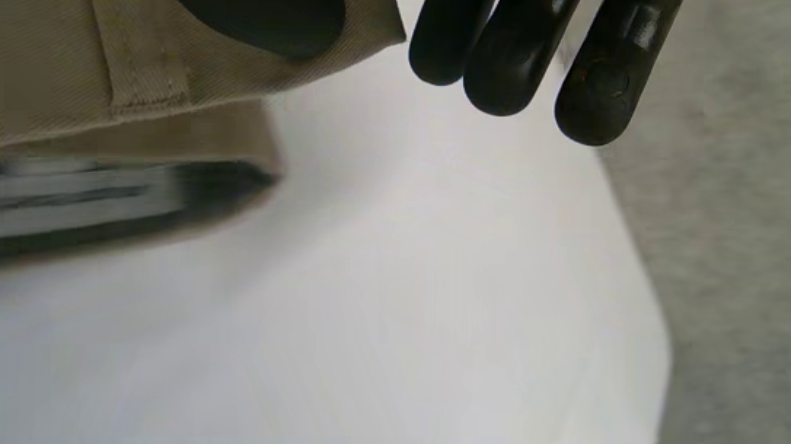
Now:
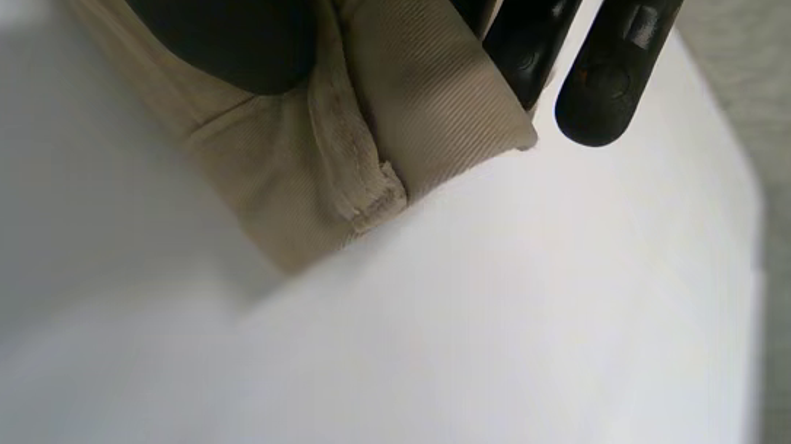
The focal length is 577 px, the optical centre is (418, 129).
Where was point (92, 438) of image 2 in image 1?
out of view
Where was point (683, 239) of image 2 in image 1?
[583, 420]
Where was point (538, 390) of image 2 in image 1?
out of view
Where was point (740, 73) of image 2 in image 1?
[664, 230]
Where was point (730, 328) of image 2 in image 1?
out of view
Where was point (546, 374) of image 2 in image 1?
out of view
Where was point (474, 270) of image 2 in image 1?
out of view
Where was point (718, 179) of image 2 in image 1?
[629, 342]
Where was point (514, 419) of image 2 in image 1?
out of view
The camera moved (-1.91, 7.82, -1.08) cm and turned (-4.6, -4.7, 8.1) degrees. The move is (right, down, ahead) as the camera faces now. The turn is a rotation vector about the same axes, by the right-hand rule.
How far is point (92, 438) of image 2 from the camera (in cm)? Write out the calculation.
Same point in image 1: out of view, so can't triangulate
Depth ≈ 13.4 cm
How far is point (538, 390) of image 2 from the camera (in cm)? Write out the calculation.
Same point in image 1: out of view, so can't triangulate
Depth ≈ 26.6 cm
